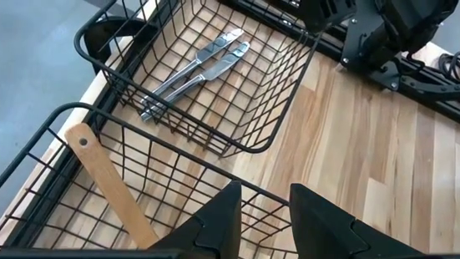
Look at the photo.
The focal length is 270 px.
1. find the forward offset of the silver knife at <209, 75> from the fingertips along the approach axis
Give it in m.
0.344 meters
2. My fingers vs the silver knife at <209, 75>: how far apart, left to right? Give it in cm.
6.5 centimeters left
